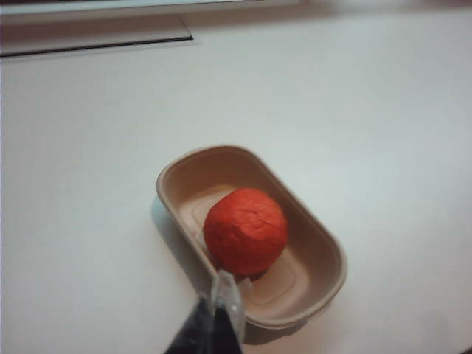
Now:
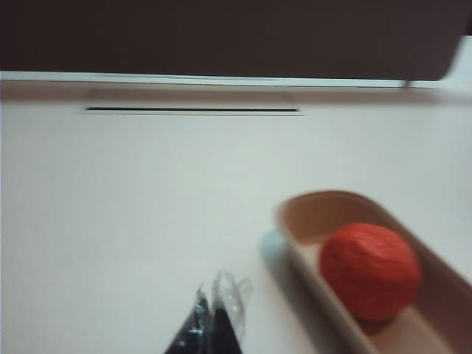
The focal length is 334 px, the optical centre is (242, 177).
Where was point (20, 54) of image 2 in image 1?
out of view
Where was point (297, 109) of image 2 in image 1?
[191, 37]
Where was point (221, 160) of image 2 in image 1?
[107, 113]
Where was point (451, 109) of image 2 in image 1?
[347, 22]
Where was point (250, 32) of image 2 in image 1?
out of view
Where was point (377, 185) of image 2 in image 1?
[267, 123]
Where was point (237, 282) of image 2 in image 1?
[128, 251]
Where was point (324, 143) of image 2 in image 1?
[218, 79]
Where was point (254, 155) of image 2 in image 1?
[144, 102]
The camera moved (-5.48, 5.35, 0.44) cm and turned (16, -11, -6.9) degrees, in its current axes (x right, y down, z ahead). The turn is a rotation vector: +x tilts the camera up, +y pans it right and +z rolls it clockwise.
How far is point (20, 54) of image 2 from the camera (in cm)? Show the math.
Same point in image 1: out of view, so can't triangulate
Depth by eye ≈ 60.8 cm
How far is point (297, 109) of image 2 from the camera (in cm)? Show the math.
Same point in image 1: (191, 37)
Lens distortion: small
Without the rotation = (191, 37) rotated by (-16, 11, 6.9) degrees = (268, 137)
Shift in x = 268 − 297 = -29 px
Pixels from centre = 268 − 242 = 26 px
Depth = (focal length × move right − pixels from centre × move ahead) / shift = (334 × (-5.48) − 26 × 0.44) / (-29) = (-1830.32 − 11.44) / (-29) = -1841.76 / (-29) = 63.5 cm
